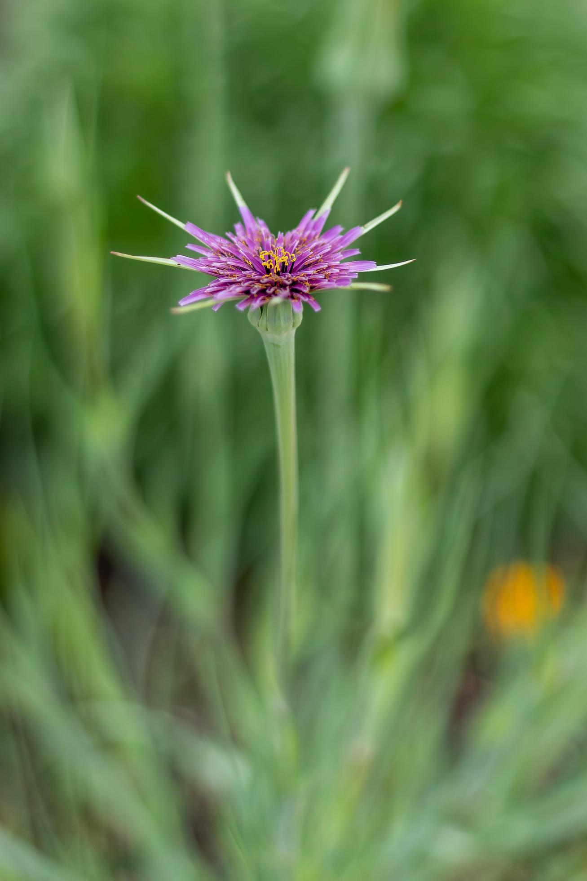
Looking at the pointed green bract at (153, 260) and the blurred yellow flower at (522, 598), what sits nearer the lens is the pointed green bract.
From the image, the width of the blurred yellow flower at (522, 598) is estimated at 4.6 centimetres.
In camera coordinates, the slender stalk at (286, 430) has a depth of 21.8 centimetres.
